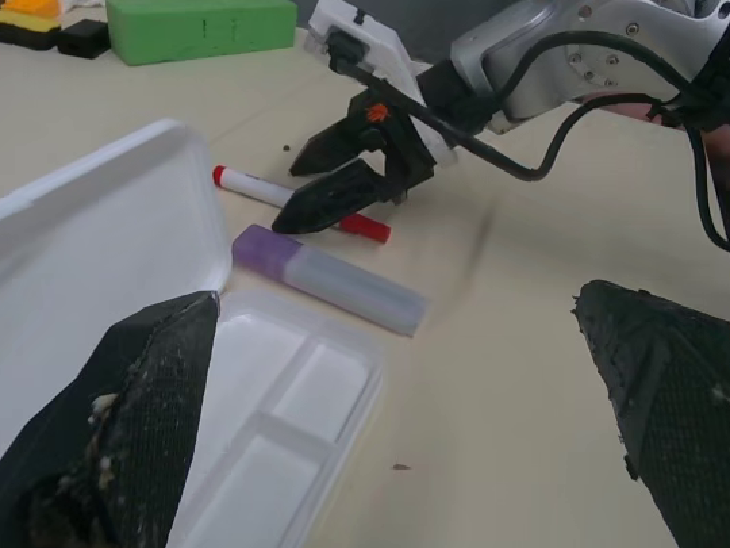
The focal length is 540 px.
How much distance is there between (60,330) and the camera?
19.2 cm

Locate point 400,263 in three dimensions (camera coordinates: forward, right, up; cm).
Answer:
(33.3, 2.3, 0.6)

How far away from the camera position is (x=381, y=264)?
330 mm

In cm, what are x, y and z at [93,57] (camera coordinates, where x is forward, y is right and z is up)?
(54.8, -28.3, 22.6)

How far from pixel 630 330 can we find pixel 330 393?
18.1cm

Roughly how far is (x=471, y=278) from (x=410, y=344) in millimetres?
72

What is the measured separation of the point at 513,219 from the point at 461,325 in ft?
0.408

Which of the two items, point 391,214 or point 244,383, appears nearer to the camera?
point 244,383

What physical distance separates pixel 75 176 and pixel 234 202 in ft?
0.603

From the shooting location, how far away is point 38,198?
0.558ft

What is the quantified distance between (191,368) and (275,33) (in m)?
0.616

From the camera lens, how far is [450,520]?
8.39 inches

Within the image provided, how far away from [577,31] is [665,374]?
232 millimetres

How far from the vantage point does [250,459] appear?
0.220 m

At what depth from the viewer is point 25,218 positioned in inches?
6.61

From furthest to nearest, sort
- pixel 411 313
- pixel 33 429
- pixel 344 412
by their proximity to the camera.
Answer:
pixel 411 313 > pixel 344 412 > pixel 33 429

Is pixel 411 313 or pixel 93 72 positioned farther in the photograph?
pixel 93 72

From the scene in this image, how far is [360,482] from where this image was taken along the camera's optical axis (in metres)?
0.220

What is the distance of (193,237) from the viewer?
9.79 inches

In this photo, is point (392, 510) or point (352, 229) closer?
point (392, 510)

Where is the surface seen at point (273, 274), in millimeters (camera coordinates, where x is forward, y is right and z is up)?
(302, -51, 0)

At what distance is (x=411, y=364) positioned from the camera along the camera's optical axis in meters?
0.272

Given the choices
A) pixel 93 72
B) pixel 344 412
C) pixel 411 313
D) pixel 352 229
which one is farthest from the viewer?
pixel 93 72
